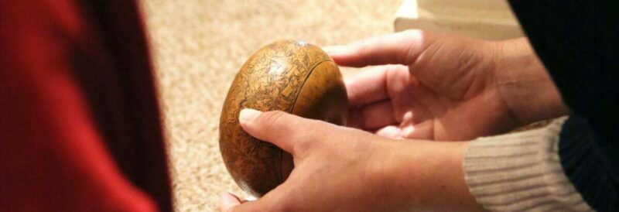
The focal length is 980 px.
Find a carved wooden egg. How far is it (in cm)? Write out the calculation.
Pixel: (278, 91)
Edge pixels: (234, 179), (316, 46)
Apparent size = √((316 − 234)² + (179 − 46)²) = 156 px
Physical size ≈ 11.5 cm
Distance = focal length × physical size / apparent size = 980 × 11.5 / 156 = 72.2 cm
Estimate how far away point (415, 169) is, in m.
0.646
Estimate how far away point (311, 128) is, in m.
0.685
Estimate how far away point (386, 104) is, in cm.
83.3
